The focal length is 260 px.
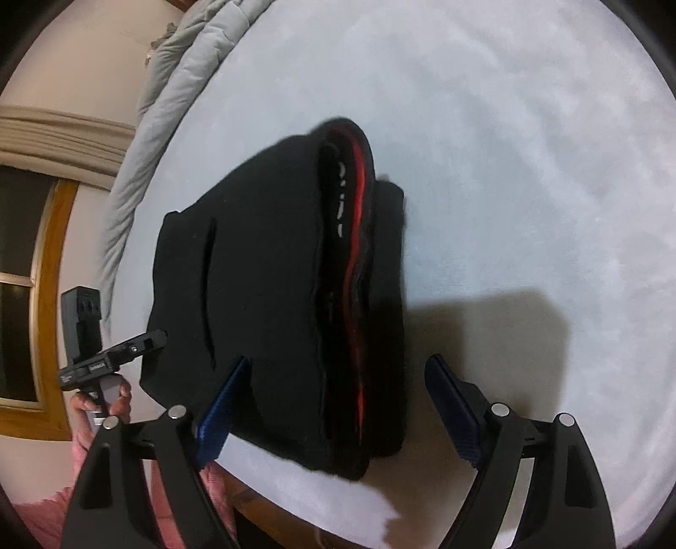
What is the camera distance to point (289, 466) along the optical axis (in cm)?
17.4

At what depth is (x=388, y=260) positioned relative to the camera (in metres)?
0.128

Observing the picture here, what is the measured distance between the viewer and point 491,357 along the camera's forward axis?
4.08 inches

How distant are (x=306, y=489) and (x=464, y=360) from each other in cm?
16.5

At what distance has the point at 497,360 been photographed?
0.334 feet

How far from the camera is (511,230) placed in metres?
0.101

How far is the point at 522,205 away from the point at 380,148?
99 millimetres

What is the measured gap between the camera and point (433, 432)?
0.118 meters

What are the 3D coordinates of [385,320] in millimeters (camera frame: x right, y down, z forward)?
(23, 17, 124)

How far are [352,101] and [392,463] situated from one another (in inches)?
10.59

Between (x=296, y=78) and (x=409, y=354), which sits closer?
(x=409, y=354)

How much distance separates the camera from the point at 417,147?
13.8cm

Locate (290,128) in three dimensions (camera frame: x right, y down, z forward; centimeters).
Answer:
(-4.8, -15.9, 22.4)

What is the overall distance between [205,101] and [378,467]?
74.1 centimetres

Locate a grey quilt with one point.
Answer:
(169, 85)

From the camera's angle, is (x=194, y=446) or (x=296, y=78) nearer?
(x=194, y=446)

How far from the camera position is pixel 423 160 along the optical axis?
0.134m

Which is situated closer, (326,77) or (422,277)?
(422,277)

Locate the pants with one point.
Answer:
(262, 275)
